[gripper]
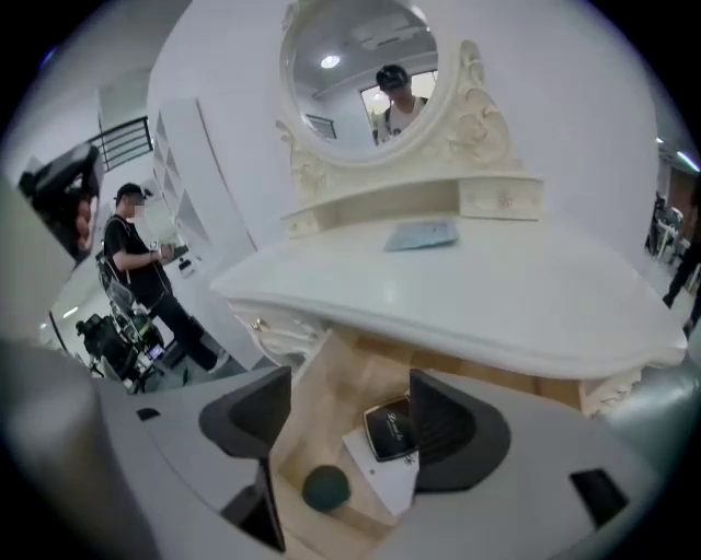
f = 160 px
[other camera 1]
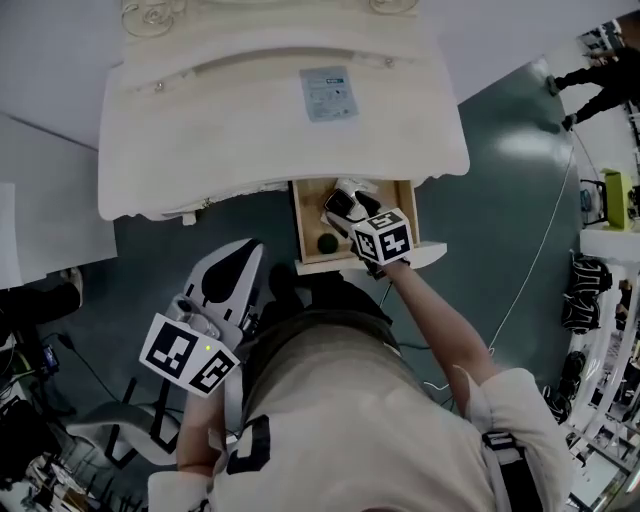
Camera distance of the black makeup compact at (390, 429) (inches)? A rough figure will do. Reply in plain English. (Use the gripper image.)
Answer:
The depth is 6 inches.
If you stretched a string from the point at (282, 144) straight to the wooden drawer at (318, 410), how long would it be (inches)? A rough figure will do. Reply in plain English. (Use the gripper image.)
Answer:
I'd say 30 inches.
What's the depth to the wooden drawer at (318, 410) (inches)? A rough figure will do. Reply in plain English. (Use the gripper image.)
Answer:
About 8 inches.
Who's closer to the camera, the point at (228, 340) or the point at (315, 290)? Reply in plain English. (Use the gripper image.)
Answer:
The point at (315, 290) is closest.
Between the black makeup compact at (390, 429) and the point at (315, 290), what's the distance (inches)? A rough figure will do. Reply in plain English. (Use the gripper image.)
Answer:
roughly 8 inches
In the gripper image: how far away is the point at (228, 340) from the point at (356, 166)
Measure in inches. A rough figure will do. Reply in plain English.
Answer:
It's about 47 inches.
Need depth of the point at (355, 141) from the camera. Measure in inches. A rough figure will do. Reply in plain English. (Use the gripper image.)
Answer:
Around 15 inches.
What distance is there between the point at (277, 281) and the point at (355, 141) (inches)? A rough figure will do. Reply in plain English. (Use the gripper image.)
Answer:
Roughly 18 inches in a straight line.
